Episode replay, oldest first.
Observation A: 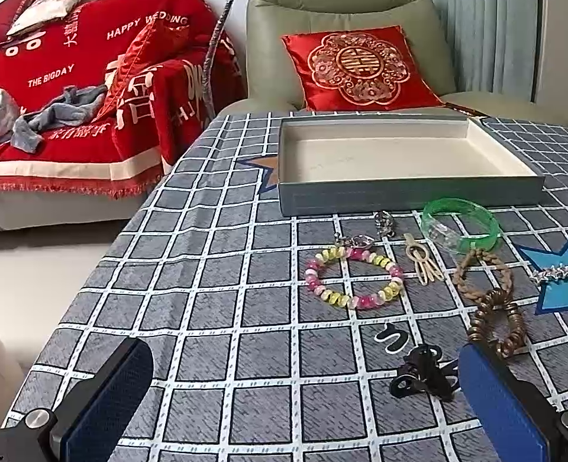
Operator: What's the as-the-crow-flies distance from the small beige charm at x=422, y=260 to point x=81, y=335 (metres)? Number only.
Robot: 0.270
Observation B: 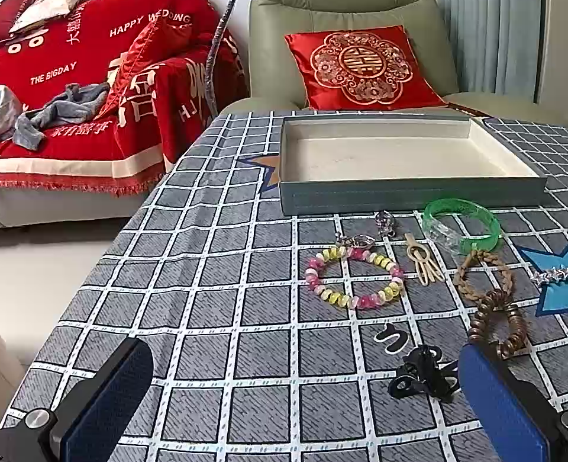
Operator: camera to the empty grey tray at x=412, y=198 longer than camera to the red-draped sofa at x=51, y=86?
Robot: no
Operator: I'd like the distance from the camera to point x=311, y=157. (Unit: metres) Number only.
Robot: 0.457
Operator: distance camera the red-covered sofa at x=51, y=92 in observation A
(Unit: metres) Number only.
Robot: 1.449
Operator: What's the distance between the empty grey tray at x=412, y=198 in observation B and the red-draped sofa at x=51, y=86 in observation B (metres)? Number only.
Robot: 1.835
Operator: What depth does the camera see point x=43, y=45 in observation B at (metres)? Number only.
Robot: 1.381
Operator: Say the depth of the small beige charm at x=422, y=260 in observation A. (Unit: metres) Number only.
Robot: 0.275
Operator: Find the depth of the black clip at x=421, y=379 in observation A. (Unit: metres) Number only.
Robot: 0.173
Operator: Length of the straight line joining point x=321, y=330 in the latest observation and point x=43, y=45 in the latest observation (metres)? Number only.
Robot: 1.977
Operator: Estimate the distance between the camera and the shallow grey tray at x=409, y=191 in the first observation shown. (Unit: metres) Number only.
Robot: 0.330
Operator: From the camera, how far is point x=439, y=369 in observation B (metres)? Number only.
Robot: 0.194
